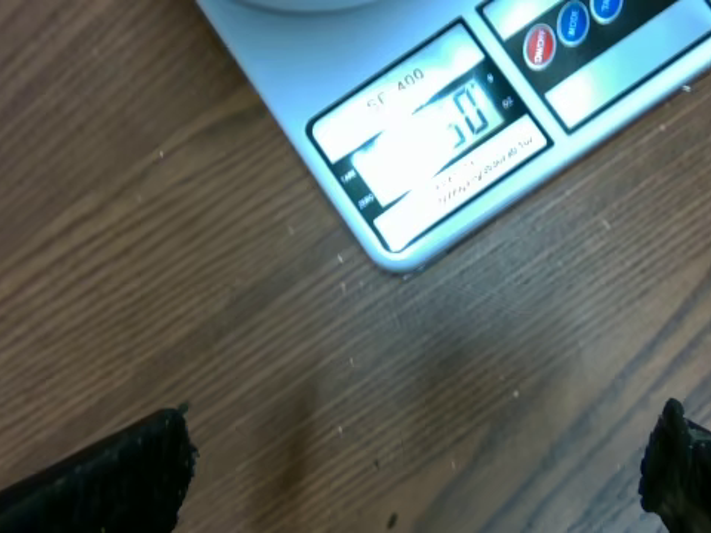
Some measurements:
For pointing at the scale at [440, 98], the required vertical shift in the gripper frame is up.
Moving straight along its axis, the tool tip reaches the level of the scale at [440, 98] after 10.4 cm.
